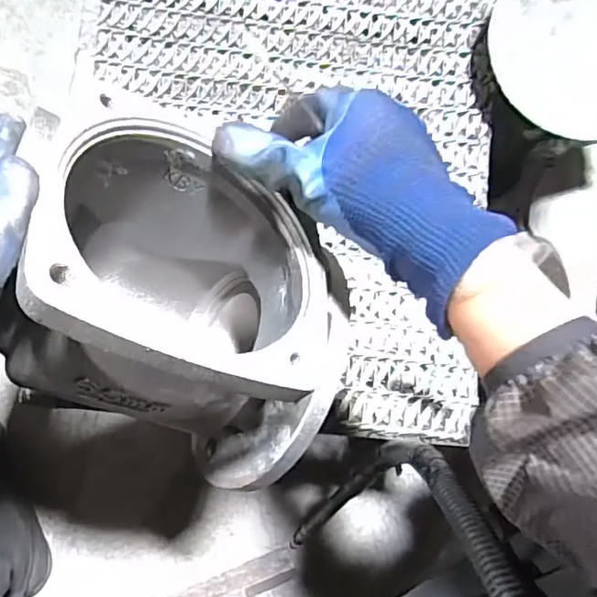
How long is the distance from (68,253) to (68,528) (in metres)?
0.508

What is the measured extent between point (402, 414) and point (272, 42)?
0.364m

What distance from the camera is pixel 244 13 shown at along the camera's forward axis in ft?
1.762

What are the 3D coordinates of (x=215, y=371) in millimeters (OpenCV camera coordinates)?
(-36, 32, 230)

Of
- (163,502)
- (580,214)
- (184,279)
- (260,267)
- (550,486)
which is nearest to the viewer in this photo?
(550,486)

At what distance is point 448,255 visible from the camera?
254mm

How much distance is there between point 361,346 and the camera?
0.496 m

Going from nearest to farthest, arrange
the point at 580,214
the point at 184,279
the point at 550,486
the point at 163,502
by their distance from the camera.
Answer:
the point at 550,486, the point at 184,279, the point at 163,502, the point at 580,214

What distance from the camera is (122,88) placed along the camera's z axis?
49.9cm

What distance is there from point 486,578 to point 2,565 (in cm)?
40.3

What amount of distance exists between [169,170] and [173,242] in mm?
61

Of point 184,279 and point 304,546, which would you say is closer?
point 184,279

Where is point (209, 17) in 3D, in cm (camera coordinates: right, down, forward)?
(-8.6, -25.9, 53.0)

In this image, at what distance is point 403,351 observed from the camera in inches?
19.75

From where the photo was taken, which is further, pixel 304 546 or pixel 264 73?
pixel 304 546

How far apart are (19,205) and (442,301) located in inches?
7.39

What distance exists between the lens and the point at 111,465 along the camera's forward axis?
0.622m

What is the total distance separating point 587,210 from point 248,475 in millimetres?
669

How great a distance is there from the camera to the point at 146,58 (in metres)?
0.512

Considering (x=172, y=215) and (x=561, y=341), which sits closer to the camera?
(x=561, y=341)

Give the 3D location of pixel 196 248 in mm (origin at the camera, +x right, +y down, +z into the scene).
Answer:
(-70, -33, 369)

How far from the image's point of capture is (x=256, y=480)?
0.324 metres

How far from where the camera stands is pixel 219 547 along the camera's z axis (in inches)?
24.56
